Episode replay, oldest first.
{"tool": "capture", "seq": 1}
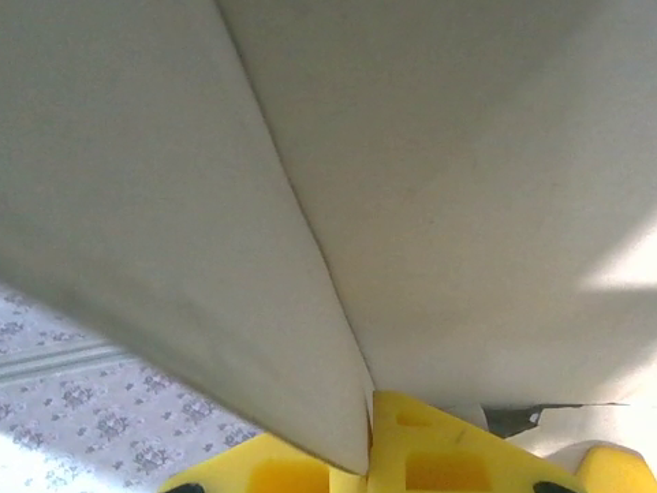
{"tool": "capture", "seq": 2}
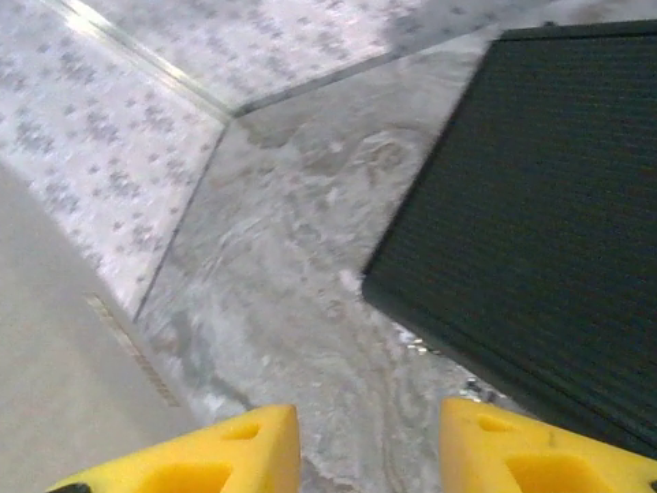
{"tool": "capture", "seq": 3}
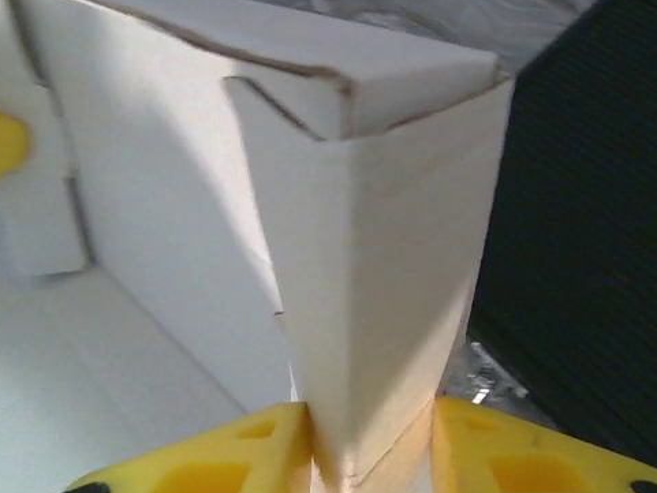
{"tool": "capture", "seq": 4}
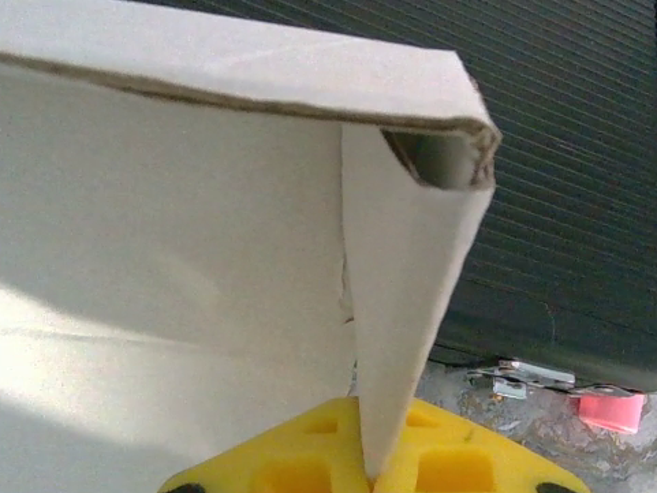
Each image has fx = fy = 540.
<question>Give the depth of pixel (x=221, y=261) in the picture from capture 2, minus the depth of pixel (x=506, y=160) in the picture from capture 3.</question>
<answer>40.2 cm</answer>
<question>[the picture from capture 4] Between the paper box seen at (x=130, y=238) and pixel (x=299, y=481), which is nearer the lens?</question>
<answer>Pixel (x=299, y=481)</answer>
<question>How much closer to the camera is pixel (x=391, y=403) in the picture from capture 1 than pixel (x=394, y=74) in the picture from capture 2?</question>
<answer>46.3 cm</answer>
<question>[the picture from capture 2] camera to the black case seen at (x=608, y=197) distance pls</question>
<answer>Around 23.4 cm</answer>
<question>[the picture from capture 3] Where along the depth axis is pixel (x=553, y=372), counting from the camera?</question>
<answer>Around 21.8 cm</answer>
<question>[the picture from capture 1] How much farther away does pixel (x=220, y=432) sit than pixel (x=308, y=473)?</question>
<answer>Around 70.0 cm</answer>
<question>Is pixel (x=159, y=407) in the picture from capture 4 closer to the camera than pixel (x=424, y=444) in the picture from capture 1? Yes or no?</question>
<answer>No</answer>
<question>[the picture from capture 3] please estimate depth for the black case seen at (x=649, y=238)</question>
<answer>Around 22.3 cm</answer>
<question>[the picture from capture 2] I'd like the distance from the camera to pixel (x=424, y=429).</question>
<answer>Around 33.8 cm</answer>
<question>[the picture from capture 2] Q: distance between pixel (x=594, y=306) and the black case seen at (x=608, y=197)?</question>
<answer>Around 5.2 cm</answer>
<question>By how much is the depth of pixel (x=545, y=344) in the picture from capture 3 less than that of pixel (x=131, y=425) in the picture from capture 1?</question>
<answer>58.6 cm</answer>
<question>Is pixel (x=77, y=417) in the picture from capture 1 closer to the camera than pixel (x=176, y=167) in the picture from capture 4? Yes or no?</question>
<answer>No</answer>
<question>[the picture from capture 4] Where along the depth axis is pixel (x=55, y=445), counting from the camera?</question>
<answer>Around 15.2 cm</answer>
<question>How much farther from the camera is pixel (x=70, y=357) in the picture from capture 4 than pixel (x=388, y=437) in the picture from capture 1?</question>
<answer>6.5 cm</answer>
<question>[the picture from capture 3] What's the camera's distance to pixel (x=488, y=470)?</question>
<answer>Around 6.7 cm</answer>
